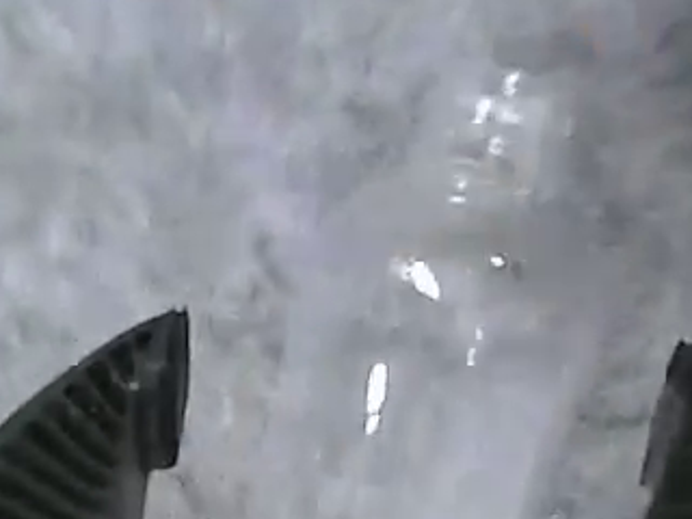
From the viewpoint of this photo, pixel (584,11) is 14 centimetres away.
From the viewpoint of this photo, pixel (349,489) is 18 centimetres away.
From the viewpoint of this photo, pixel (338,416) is 17 centimetres away.
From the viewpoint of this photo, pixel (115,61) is 14 centimetres away.
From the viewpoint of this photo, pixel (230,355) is 17 centimetres away.
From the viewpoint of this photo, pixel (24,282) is 16 centimetres away.
